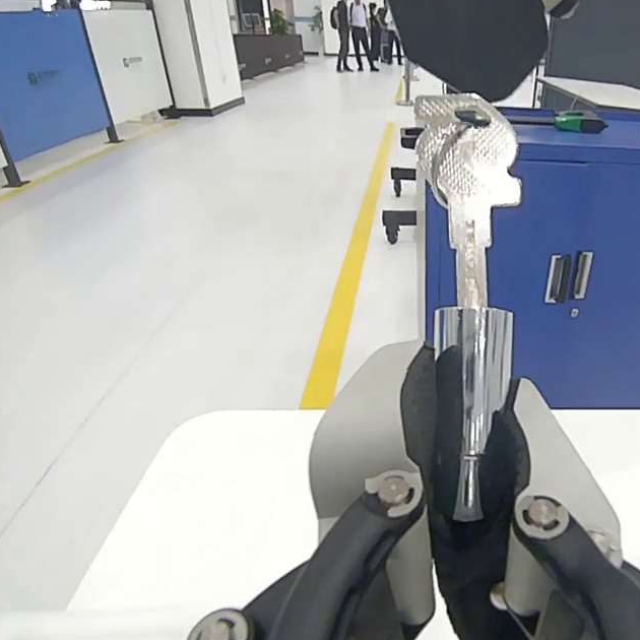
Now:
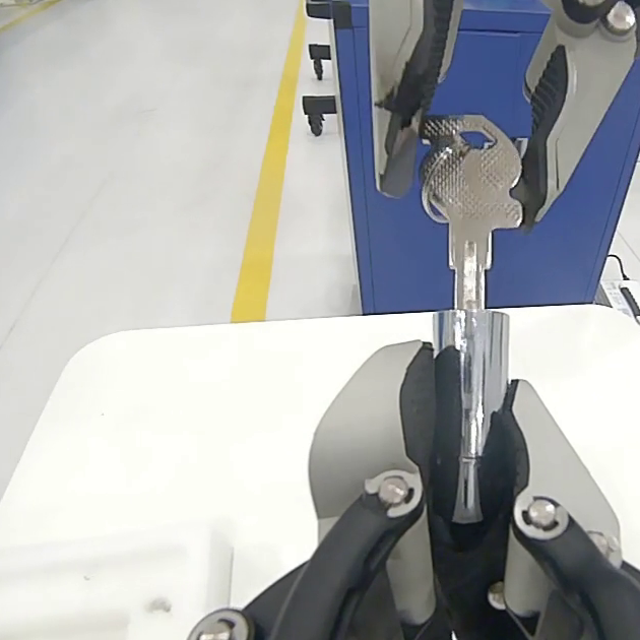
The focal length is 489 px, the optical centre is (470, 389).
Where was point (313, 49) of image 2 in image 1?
[394, 171]
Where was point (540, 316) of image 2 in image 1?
[601, 417]
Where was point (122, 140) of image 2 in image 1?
[221, 241]
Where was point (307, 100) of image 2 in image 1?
[386, 213]
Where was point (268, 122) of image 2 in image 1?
[350, 232]
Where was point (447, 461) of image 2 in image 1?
moved
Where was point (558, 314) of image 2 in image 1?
[618, 416]
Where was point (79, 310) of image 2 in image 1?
[165, 387]
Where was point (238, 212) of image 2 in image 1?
[316, 308]
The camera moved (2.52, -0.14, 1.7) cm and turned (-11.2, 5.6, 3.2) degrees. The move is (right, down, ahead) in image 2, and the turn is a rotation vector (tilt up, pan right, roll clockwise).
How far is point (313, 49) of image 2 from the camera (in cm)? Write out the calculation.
Match in image 1: (394, 171)
Lens distortion: too large to triangulate
Depth ~ 268.8 cm
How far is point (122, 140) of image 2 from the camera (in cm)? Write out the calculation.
Match in image 1: (221, 241)
Lens distortion: too large to triangulate
Depth ~ 212.8 cm
